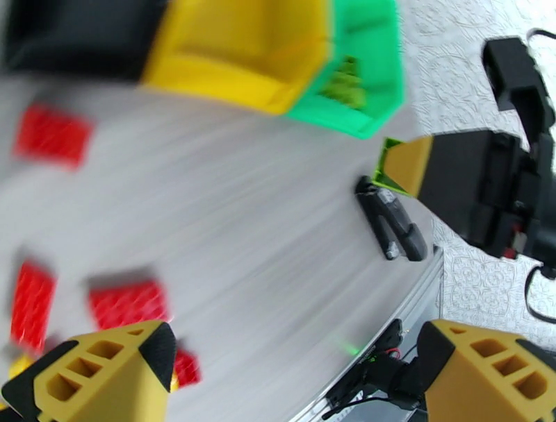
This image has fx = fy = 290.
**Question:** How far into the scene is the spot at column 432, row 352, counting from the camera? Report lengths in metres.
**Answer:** 0.080 m

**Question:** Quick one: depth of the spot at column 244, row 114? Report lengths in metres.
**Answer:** 0.251 m

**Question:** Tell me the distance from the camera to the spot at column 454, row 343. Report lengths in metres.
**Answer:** 0.068 m

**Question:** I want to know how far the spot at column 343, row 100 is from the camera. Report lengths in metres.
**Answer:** 0.264 m

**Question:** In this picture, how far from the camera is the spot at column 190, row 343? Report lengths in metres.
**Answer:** 0.230 m

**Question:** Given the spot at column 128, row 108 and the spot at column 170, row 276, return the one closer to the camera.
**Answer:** the spot at column 128, row 108

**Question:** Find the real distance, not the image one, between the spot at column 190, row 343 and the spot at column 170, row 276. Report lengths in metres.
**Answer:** 0.069 m

